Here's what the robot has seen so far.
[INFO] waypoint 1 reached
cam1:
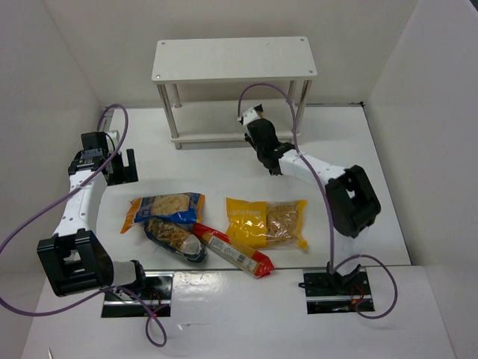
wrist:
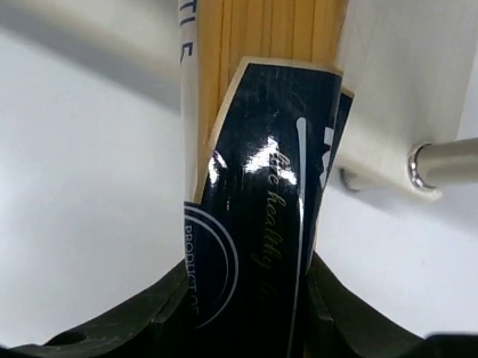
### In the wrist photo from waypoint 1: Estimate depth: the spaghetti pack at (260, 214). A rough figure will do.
Maybe 0.10 metres.

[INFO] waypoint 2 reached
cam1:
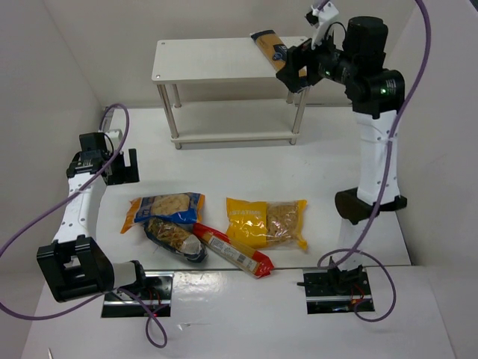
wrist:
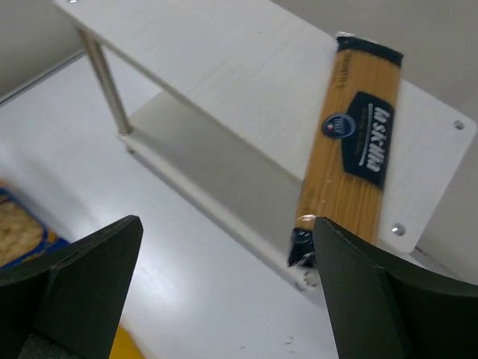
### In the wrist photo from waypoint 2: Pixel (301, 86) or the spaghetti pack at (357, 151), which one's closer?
It's the spaghetti pack at (357, 151).

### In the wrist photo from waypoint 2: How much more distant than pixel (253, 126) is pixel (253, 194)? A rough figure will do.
0.28 metres.

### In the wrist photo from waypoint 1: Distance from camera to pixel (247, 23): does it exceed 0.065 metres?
Yes

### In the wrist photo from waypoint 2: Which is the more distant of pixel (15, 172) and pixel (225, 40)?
Pixel (15, 172).

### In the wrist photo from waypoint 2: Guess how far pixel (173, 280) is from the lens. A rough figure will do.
About 0.59 metres from the camera.

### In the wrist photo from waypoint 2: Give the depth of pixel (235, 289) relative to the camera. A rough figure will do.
Around 0.59 metres.

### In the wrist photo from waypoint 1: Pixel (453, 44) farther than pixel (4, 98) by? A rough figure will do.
0.05 metres farther.

